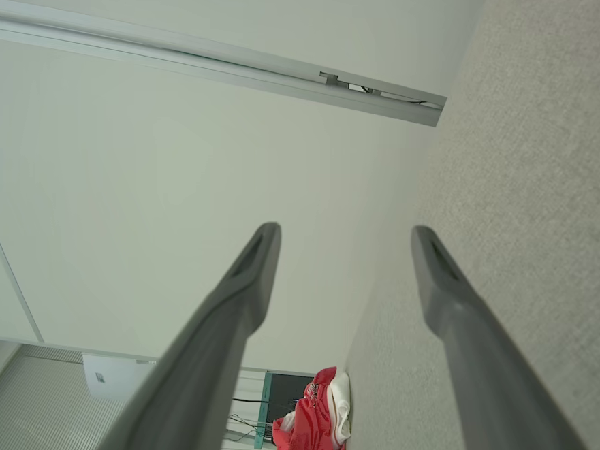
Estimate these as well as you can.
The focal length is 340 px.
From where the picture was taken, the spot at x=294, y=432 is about 49.8 centimetres away.
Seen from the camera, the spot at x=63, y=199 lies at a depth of 87.0 centimetres.
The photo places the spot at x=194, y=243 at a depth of 90.8 centimetres.
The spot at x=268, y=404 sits 200.8 centimetres from the camera.
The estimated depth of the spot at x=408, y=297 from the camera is 33.0 centimetres.
